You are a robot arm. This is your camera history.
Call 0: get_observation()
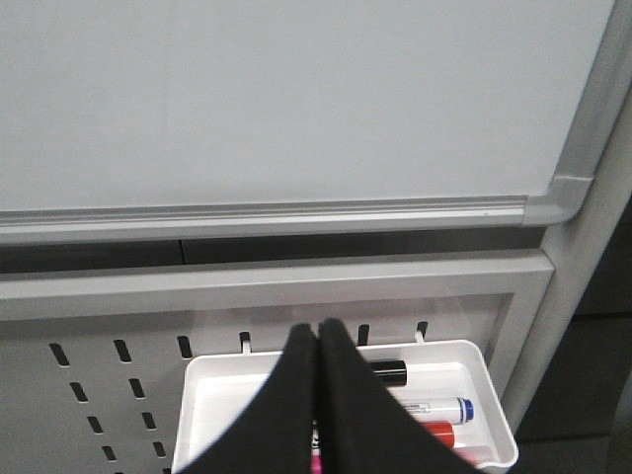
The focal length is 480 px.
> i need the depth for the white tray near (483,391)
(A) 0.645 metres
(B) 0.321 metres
B
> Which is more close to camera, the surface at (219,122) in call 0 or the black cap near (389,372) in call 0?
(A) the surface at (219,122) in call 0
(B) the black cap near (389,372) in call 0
A
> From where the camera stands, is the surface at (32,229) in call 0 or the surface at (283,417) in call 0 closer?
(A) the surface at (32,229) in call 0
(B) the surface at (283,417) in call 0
B
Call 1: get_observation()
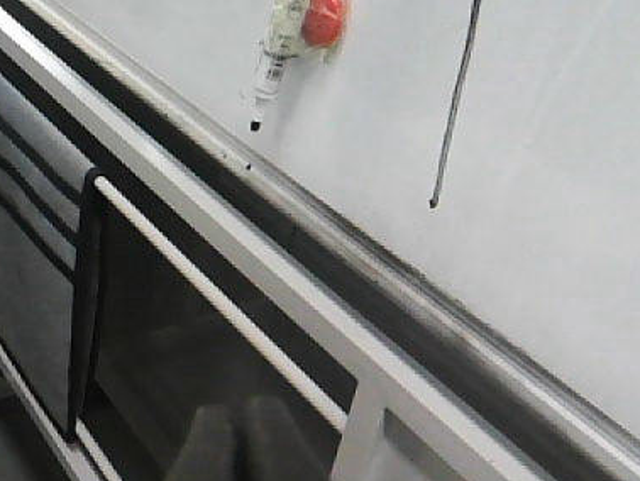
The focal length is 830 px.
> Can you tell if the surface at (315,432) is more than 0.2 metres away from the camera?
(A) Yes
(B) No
A
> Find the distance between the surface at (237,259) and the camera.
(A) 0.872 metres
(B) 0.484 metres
B
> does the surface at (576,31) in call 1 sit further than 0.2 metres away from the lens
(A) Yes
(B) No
A
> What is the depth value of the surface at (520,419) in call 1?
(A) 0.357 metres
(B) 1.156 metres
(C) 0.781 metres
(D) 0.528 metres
A
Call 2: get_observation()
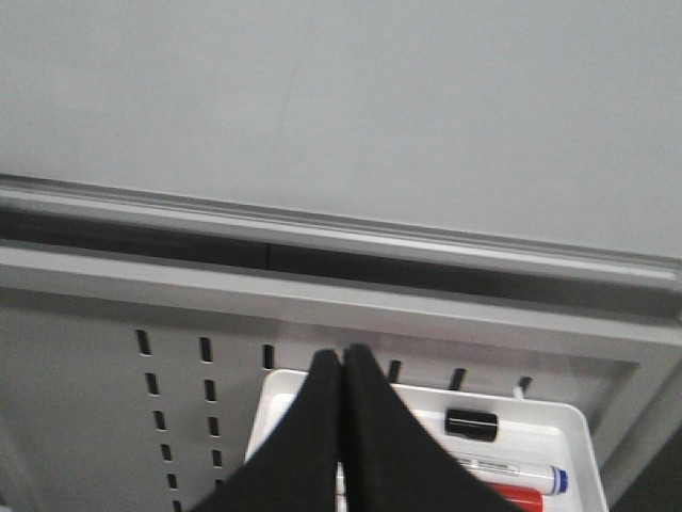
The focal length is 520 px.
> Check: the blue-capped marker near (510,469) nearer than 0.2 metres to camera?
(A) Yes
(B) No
B
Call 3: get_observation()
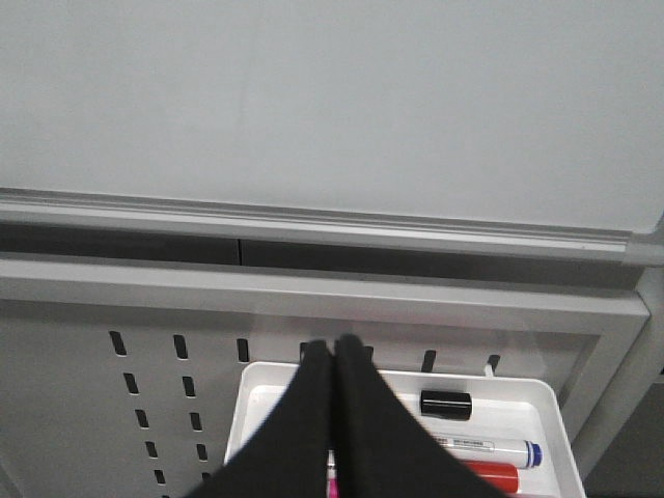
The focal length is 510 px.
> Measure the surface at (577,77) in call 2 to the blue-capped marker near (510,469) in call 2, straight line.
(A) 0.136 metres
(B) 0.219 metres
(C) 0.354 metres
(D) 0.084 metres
B
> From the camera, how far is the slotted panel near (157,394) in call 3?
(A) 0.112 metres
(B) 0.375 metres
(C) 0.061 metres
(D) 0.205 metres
B
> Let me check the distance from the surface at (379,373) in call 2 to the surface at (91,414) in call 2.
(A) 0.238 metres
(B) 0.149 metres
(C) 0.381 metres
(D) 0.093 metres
C
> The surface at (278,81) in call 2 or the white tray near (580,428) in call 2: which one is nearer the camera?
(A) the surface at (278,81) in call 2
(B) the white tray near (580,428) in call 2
A
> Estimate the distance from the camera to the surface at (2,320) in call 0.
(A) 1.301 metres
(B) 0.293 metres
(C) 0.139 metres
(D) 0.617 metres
B
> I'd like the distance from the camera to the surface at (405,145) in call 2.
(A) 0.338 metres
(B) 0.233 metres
B
